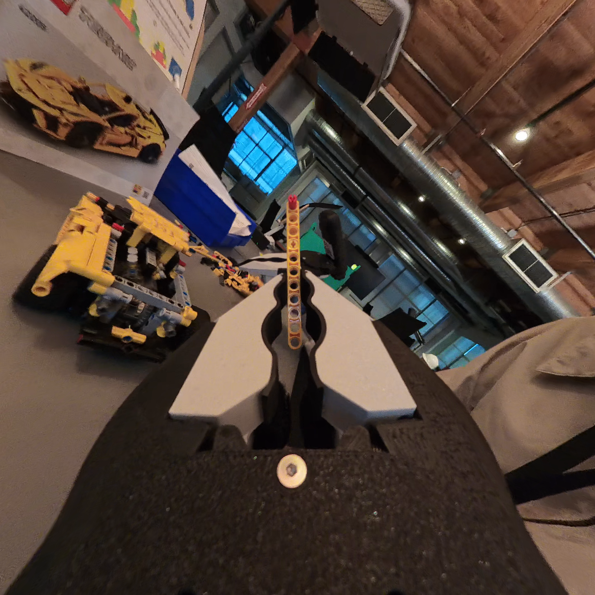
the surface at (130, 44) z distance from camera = 29.2 centimetres
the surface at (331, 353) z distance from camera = 8.2 centimetres
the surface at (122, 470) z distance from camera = 5.3 centimetres
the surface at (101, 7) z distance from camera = 24.9 centimetres
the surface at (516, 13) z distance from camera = 208.8 centimetres
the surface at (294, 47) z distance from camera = 379.3 centimetres
